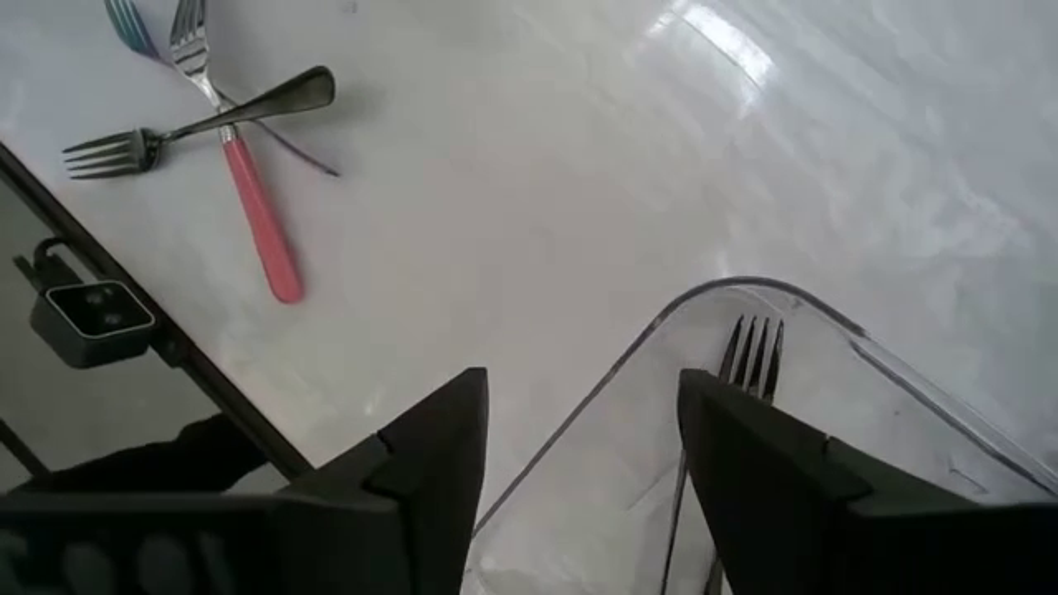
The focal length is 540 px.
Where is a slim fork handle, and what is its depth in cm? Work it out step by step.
Location: (270, 240)
Edge pixels: (232, 127), (292, 303)
Size in the image = √((292 - 232)² + (303 - 127)²) = 186 px
Actual size ≈ 10.7 cm
Distance = focal length · actual size / size in the image = 540 · 10.7 / 186 = 31.1 cm
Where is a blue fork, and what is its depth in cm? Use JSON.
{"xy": [144, 47], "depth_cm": 31.8}
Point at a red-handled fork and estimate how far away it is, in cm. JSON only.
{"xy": [189, 47], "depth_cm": 31.0}
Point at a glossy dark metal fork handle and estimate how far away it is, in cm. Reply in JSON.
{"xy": [303, 93], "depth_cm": 27.9}
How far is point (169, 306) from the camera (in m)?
0.353
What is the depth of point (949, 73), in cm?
20.4
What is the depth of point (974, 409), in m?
0.213
